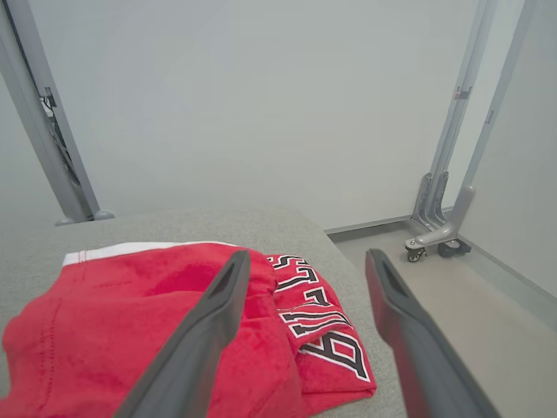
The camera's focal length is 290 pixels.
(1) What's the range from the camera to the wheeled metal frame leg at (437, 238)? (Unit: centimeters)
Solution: 86 cm
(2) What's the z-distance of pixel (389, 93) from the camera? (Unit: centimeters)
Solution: 78 cm
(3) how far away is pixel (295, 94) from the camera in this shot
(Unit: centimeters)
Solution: 70 cm
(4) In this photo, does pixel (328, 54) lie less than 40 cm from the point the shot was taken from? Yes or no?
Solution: no
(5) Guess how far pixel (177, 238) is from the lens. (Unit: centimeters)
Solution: 36 cm
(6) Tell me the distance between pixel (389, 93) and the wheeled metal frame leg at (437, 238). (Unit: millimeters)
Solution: 460 mm
